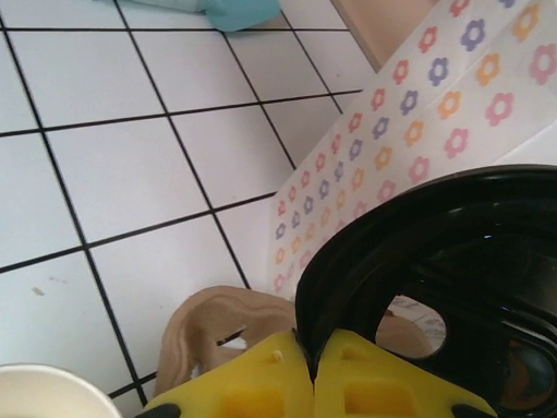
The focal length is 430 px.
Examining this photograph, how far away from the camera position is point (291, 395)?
67 mm

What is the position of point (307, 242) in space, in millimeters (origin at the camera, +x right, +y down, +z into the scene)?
(21, 24, 304)

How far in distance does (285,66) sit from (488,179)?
44.3cm

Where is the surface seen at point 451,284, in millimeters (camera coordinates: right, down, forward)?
(38, 16, 91)

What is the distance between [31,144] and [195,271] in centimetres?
15.2

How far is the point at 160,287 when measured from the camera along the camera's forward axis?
31.7 cm

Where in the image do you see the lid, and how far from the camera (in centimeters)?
[480,300], 9.1 centimeters

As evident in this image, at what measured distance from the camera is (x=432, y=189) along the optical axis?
7.8 cm

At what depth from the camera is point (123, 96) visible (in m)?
0.378

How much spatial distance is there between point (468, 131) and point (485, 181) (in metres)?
0.117

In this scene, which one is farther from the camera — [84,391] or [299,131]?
[299,131]

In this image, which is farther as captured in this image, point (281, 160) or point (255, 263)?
point (281, 160)

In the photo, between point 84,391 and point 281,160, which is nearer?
point 84,391

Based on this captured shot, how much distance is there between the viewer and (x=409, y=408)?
0.221ft

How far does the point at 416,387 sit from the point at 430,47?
0.638ft

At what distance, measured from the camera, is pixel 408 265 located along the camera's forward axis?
0.305ft

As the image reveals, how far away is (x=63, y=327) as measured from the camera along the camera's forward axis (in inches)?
11.01

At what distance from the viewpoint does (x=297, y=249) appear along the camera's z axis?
32.2 cm
